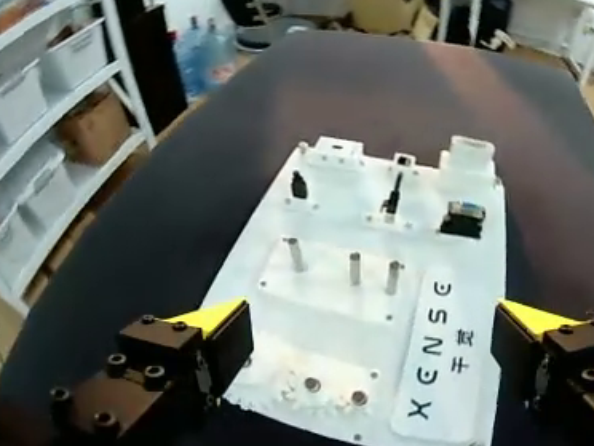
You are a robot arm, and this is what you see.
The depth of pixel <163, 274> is 0.323 metres.
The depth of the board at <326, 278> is 0.289 metres.
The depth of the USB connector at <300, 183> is 0.329 metres.
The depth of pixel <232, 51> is 1.956 metres.
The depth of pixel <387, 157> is 0.395 metres.
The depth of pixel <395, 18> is 1.568 metres.
